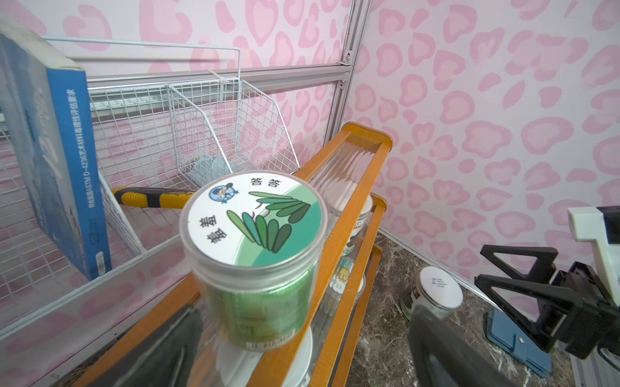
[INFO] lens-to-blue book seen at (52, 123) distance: 13.4 centimeters
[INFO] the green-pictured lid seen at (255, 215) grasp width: 7.3 centimeters
